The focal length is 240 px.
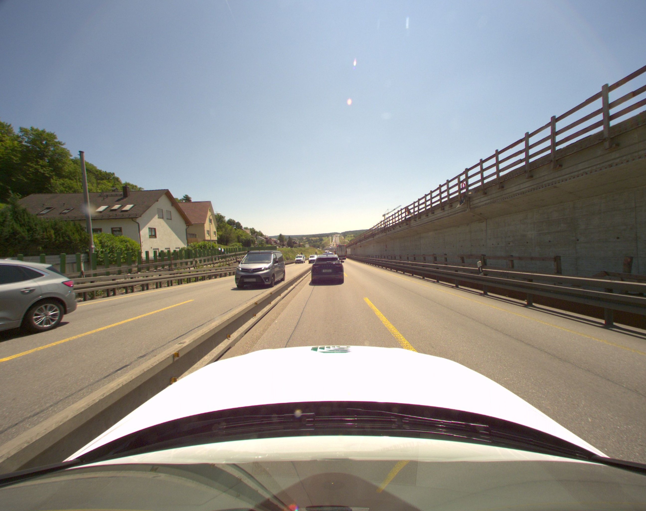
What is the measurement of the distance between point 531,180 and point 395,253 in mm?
24115

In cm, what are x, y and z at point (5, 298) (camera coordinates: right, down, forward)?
(-627, 85, 471)

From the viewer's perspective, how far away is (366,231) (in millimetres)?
52368

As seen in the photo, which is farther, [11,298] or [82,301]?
[82,301]

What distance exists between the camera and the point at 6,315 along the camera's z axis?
4.72 metres

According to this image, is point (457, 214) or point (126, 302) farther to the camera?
point (457, 214)

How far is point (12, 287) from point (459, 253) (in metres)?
19.9

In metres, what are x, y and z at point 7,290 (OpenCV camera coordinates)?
(-6.29, 0.70, 4.74)

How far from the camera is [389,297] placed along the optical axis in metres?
8.68

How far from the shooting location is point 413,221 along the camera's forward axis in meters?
23.1

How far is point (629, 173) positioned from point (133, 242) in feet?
106

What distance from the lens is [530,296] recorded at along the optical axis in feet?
23.5

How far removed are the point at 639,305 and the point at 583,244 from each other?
19.2 ft

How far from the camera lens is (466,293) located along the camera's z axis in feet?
29.6

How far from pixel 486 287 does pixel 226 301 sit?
10.6 meters

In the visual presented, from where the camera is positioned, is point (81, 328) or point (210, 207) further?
point (210, 207)

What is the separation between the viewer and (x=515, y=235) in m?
12.0

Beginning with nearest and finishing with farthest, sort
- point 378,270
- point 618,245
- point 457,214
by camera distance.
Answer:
point 618,245 → point 457,214 → point 378,270

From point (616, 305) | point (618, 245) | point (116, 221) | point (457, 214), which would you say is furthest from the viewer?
point (116, 221)

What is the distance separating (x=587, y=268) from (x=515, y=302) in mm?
4001

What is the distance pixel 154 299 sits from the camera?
9.49 metres

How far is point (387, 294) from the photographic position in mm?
9237

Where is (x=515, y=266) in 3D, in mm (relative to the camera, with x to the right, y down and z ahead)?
(9389, 597, 12060)
